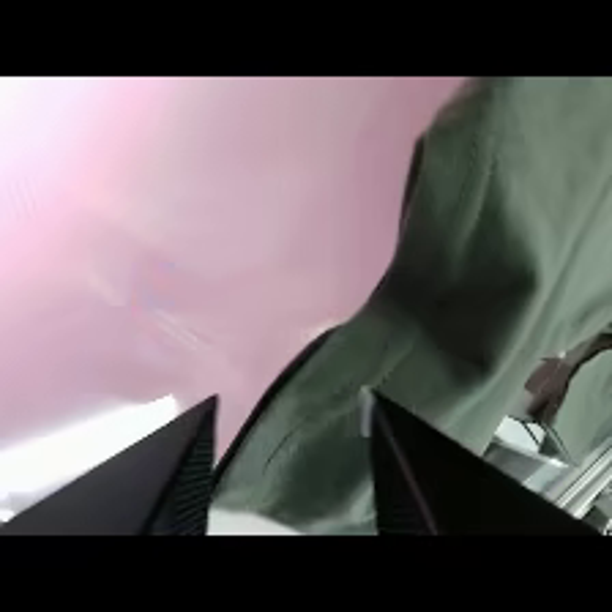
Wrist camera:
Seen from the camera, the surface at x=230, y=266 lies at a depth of 7.9 inches.
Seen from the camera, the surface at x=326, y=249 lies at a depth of 8.9 inches.
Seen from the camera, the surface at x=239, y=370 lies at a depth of 8.9 inches.
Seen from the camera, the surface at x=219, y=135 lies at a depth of 6.8 inches.
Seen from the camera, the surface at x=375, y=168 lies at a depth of 8.8 inches.
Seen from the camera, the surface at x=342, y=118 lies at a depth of 7.9 inches.
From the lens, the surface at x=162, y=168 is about 6.5 inches away.
